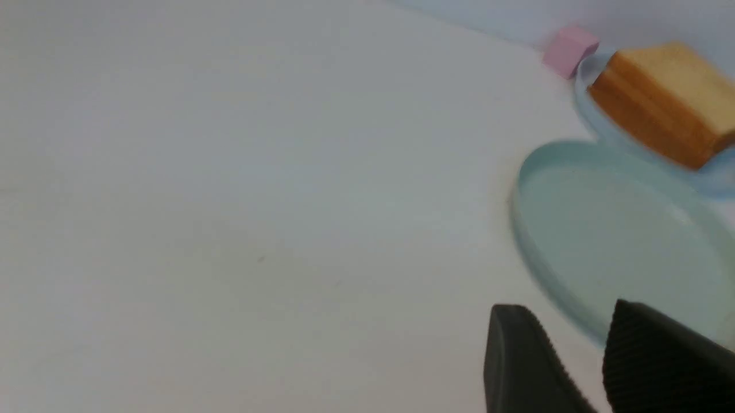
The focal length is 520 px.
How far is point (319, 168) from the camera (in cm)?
32.3
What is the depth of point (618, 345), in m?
0.111
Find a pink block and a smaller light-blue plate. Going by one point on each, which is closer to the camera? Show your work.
Pink block: pixel (575, 43), depth ~ 50.1 cm
Smaller light-blue plate: pixel (621, 237), depth ~ 35.2 cm
Depths: 35.2 < 50.1
Closer to the camera: smaller light-blue plate
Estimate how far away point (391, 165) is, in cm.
34.5
